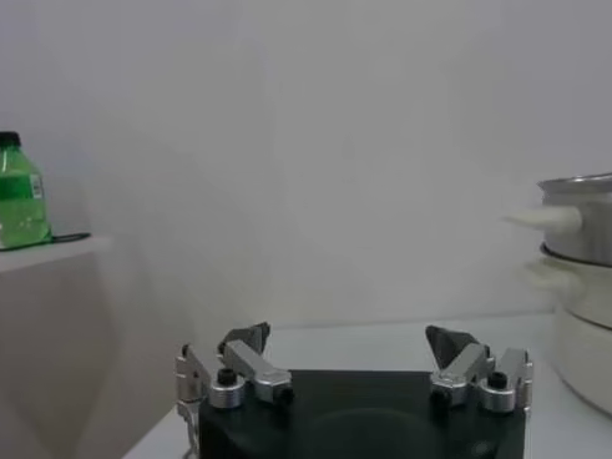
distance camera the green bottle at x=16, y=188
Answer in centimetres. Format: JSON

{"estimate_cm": 60.7}

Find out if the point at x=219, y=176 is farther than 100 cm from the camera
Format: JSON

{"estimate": false}

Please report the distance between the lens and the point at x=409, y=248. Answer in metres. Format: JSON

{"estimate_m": 0.674}

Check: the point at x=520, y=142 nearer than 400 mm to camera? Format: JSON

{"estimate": false}

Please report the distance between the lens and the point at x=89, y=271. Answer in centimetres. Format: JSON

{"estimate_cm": 83.5}

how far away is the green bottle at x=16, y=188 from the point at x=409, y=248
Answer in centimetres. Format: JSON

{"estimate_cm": 59.2}

